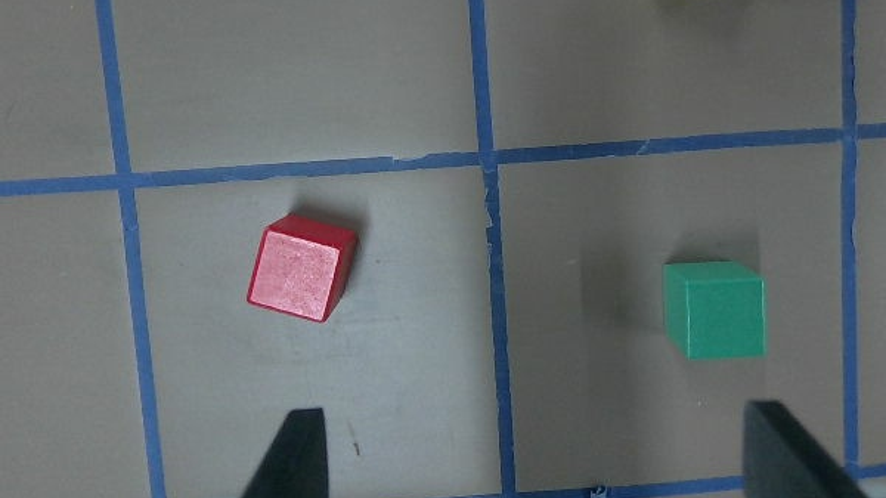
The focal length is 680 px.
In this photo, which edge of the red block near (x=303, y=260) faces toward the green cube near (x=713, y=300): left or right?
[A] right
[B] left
A

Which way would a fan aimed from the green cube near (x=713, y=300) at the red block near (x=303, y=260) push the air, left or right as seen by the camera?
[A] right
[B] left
B

